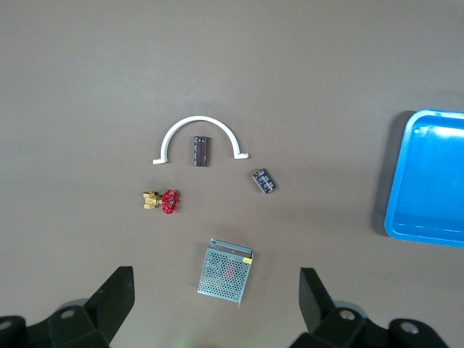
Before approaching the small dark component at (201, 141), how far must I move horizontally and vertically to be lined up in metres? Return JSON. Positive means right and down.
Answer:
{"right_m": -0.057, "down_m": -0.098}
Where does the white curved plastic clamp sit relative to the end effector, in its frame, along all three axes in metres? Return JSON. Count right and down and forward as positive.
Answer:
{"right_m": 0.016, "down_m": -0.070, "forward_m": 0.416}
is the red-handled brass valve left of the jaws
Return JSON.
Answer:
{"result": true}
